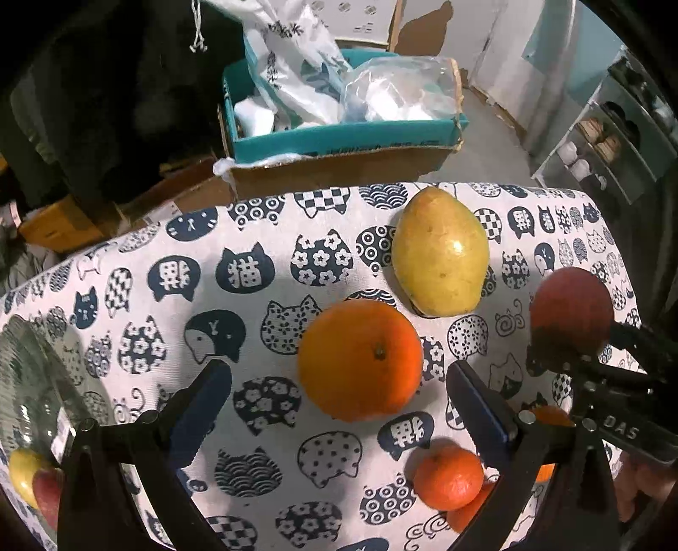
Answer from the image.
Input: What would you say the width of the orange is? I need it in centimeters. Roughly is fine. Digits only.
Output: 6
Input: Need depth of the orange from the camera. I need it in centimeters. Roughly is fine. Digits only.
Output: 11
